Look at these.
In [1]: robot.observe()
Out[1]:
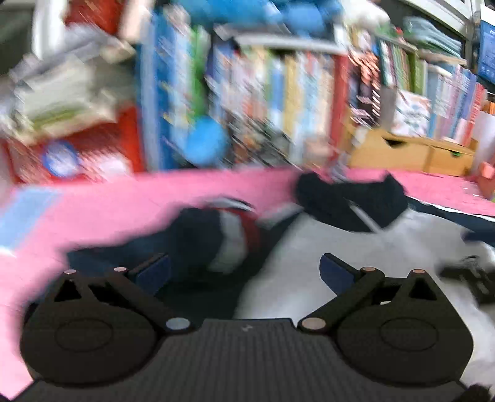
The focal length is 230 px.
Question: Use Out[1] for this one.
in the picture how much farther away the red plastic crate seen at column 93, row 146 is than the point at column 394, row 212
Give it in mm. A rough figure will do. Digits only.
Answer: 64

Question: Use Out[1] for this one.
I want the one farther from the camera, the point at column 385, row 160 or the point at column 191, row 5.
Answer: point at column 385, row 160

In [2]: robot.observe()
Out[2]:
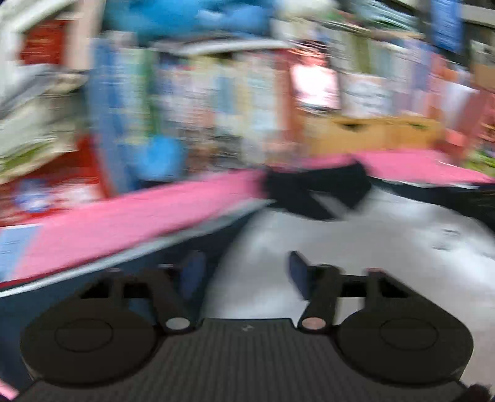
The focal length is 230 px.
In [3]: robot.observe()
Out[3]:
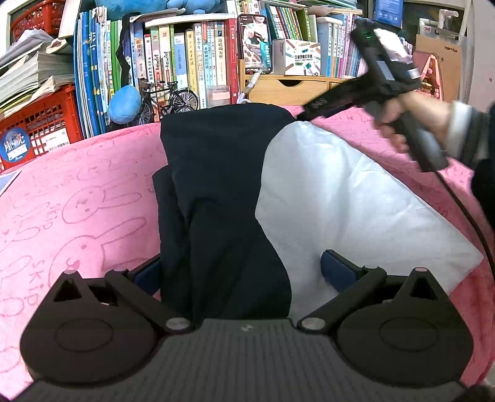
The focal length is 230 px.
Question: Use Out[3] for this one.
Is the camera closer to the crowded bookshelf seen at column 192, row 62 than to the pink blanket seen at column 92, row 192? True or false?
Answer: False.

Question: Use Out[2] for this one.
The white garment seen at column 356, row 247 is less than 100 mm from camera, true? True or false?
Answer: False.

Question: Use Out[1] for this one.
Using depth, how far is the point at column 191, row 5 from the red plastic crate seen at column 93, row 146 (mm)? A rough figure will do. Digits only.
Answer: 286

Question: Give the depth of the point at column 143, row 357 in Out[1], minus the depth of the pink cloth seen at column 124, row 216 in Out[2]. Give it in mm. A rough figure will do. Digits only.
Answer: -267

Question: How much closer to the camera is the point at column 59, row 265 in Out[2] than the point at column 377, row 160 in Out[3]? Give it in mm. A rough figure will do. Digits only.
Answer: 94

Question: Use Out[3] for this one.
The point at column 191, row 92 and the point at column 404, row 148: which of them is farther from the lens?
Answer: point at column 191, row 92

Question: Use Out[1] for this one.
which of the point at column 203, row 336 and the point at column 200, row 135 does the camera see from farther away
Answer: point at column 200, row 135

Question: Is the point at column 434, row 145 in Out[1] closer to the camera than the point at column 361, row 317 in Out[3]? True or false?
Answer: False.

